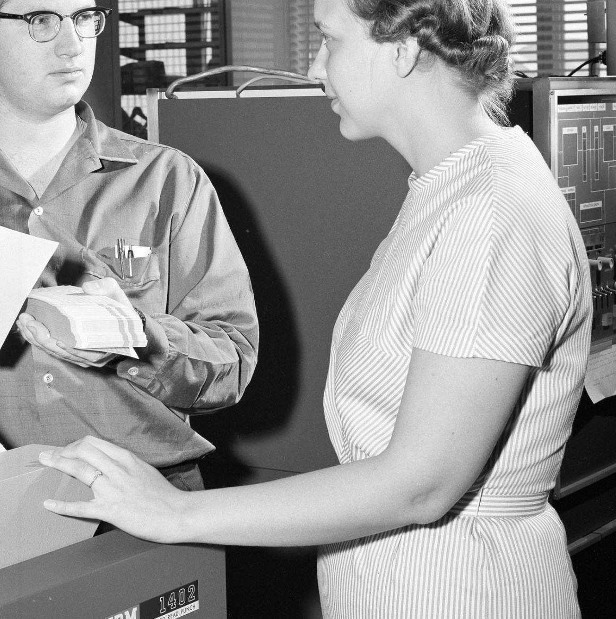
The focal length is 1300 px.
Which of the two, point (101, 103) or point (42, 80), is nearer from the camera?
point (42, 80)

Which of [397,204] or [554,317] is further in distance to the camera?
[397,204]

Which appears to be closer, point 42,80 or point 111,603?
point 111,603

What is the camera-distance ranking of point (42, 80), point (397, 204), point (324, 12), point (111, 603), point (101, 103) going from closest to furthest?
point (111, 603) → point (324, 12) → point (42, 80) → point (397, 204) → point (101, 103)

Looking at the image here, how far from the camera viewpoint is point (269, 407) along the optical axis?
2.28 metres

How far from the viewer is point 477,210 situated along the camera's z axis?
1.14m

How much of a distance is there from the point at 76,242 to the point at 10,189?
116 millimetres

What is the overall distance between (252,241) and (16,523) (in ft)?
3.99

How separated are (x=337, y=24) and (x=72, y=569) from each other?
0.56 metres

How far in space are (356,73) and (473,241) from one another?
214 millimetres

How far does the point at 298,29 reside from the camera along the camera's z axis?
692 centimetres

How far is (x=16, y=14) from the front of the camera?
1.76m

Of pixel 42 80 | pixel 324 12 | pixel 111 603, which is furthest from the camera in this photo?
pixel 42 80

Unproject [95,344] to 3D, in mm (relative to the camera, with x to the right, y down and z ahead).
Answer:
(-204, 33, 1239)

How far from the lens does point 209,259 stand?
181 centimetres

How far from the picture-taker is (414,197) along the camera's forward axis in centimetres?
126

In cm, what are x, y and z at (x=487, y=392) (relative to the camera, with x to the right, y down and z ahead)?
(15, 7, 110)

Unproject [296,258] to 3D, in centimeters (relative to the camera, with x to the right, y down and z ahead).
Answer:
(-2, -9, 222)

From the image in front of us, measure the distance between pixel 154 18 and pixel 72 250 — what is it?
5108 millimetres

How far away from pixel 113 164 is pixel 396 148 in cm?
63

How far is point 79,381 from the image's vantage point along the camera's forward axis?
1757mm

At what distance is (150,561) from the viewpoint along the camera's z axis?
1.10 m

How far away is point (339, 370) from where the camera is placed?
126 centimetres
